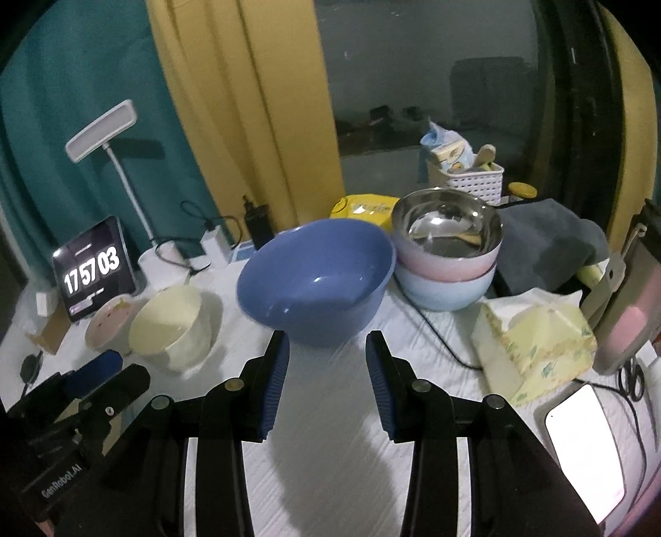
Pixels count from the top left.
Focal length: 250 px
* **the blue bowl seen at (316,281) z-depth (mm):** 329
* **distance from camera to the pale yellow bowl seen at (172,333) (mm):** 318
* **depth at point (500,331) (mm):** 168
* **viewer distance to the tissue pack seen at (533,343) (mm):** 143
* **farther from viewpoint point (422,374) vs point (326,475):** point (422,374)
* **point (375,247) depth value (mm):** 267
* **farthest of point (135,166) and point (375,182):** point (375,182)
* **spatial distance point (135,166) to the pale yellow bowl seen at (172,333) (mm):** 314
